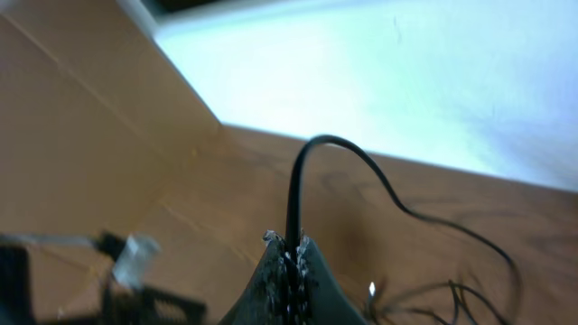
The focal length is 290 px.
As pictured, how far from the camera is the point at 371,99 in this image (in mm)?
550

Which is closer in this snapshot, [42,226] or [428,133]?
[428,133]

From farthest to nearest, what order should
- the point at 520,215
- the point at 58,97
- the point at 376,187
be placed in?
the point at 58,97 → the point at 376,187 → the point at 520,215

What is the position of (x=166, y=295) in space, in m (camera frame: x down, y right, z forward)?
(0.158, -0.141, 0.343)

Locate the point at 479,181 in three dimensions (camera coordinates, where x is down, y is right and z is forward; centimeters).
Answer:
(3.7, 35.8, 54.0)

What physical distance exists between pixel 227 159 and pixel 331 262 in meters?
0.487

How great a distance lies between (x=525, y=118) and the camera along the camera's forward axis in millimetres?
411

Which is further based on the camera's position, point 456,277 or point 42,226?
point 42,226

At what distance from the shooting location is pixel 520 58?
0.353 metres

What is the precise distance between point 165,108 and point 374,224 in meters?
0.711

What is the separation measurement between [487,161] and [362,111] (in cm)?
23.7

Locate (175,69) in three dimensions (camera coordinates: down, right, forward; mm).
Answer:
(-288, -346, 915)

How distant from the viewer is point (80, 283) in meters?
0.850

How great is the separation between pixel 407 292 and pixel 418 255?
0.218 feet

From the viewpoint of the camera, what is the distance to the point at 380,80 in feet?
1.645

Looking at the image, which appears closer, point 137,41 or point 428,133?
point 428,133

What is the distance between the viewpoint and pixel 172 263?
745 millimetres

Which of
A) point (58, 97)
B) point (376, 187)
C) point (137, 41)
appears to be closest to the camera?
point (376, 187)

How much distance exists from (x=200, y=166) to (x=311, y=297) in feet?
3.076

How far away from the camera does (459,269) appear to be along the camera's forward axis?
18.38 inches

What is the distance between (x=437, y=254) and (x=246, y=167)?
534 millimetres

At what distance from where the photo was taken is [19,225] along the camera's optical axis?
719mm

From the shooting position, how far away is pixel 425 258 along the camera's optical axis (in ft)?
1.636
